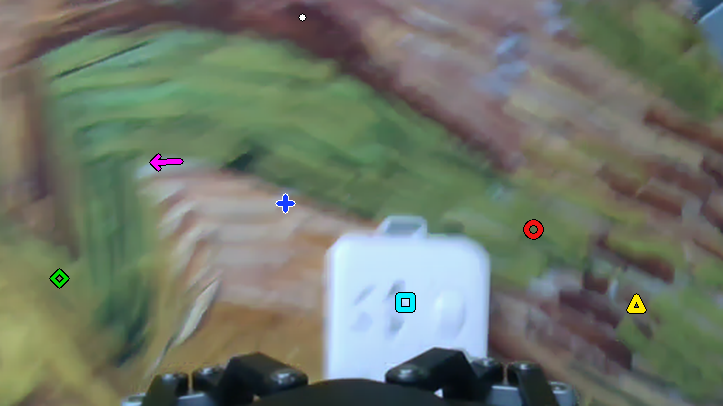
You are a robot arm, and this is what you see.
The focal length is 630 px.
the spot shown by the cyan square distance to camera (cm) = 30
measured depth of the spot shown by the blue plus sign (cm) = 32
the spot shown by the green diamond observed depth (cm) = 31
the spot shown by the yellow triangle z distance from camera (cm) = 34
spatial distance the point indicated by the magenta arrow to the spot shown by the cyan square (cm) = 14
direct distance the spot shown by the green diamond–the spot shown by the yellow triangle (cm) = 30
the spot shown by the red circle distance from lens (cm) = 34
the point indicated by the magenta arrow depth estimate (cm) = 31
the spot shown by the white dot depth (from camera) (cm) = 32
